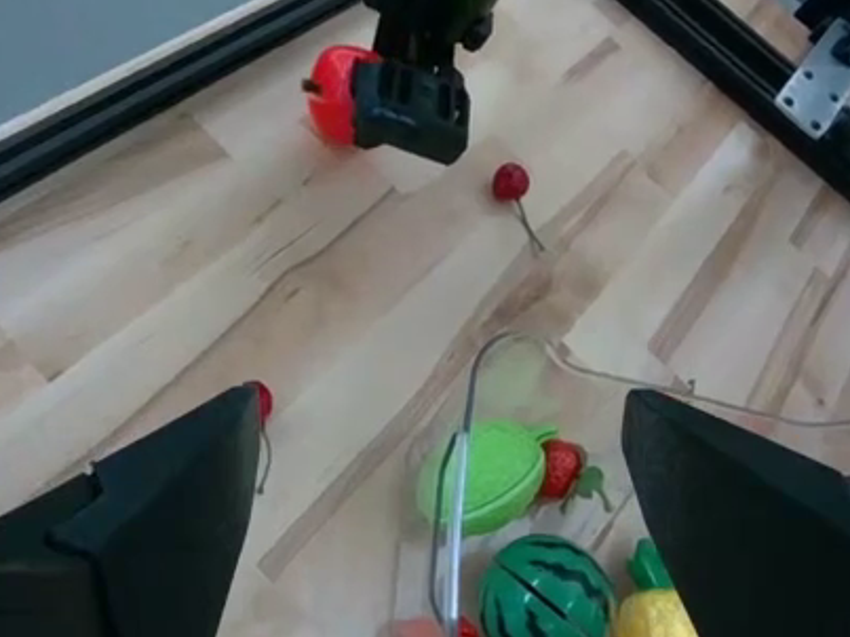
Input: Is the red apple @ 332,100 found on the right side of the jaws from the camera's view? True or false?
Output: False.
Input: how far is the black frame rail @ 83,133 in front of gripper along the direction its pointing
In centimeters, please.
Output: Approximately 29.1 centimeters.
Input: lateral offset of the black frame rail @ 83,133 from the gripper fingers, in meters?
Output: 0.179 meters to the left.
